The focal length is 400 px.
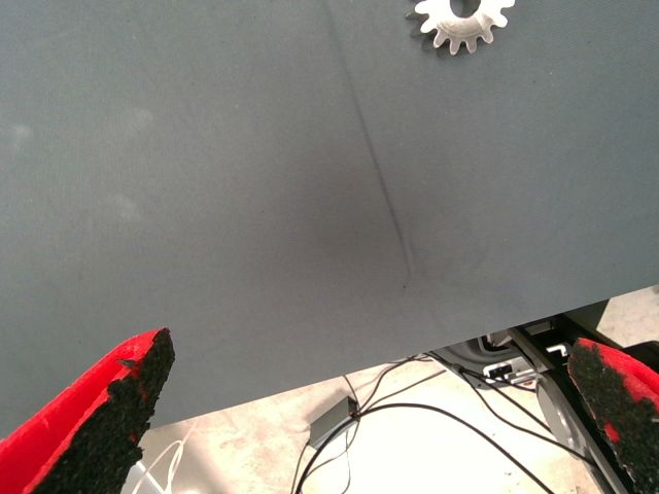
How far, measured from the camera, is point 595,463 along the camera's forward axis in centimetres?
50.5

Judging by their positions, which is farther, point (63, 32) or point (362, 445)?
point (362, 445)

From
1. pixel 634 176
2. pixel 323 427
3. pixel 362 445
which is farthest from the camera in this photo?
pixel 362 445

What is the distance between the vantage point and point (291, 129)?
0.853 ft

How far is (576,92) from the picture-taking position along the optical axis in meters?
0.26

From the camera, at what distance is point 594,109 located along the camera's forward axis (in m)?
0.26

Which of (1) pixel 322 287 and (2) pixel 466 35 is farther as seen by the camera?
(1) pixel 322 287

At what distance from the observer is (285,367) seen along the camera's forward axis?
0.34 m

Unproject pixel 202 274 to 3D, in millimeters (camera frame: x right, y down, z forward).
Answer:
(-101, 16, 302)

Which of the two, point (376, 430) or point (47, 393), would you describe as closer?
point (47, 393)

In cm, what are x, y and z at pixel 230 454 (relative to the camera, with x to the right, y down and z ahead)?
(-46.3, 88.0, 173.8)

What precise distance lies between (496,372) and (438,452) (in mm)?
907

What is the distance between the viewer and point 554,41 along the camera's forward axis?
0.24m

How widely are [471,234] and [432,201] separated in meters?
0.04

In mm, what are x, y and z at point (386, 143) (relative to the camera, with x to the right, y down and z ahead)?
(33, -72, 266)

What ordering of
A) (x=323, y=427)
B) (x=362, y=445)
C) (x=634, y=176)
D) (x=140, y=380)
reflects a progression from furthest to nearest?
(x=362, y=445) → (x=323, y=427) → (x=634, y=176) → (x=140, y=380)

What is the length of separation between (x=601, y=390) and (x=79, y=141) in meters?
0.30

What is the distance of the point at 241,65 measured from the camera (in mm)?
243

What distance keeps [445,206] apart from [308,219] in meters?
0.10

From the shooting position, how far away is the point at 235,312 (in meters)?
0.32

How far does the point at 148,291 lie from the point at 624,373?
11.93 inches

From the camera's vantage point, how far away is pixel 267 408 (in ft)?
5.35

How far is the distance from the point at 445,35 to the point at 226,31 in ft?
0.41
